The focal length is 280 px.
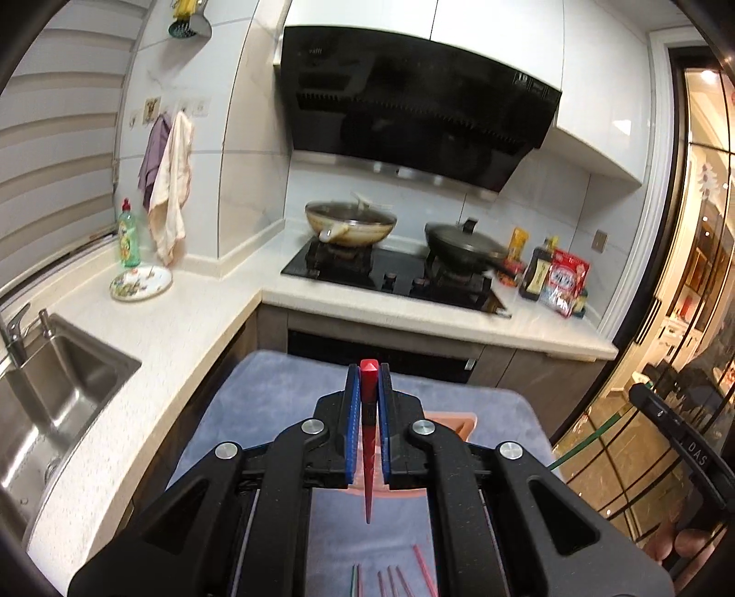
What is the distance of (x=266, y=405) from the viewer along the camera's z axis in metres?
0.473

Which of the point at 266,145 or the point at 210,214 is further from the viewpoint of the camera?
the point at 266,145

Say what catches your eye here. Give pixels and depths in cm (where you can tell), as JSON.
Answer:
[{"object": "glass door", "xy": [679, 321]}, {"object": "black stove", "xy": [391, 275], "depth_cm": 88.3}, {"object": "green soap bottle", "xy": [128, 234], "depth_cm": 63.9}, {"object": "steel sink", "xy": [60, 391]}, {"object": "blue-grey towel", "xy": [285, 404], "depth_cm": 48.8}, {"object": "orange-pink tray", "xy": [453, 420]}]

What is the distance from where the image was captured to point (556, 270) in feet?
3.245

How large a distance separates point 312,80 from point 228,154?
37.2cm

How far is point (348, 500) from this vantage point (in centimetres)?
34.5

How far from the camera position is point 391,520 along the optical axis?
1.062 feet

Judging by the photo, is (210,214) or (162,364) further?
(210,214)

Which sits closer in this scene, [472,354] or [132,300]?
[132,300]

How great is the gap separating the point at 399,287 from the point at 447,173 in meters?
0.541

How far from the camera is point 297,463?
6.3cm

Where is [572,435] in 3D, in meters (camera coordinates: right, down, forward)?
(1.111, 0.747, 1.105)

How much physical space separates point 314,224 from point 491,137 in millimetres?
709

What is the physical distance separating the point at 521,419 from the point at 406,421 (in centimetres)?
62.4

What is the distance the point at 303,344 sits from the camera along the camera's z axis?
32.83 inches

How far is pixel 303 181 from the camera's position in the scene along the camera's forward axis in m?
1.163

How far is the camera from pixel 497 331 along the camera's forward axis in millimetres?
770

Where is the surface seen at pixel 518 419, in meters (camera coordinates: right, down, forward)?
(0.347, 0.281, 0.545)
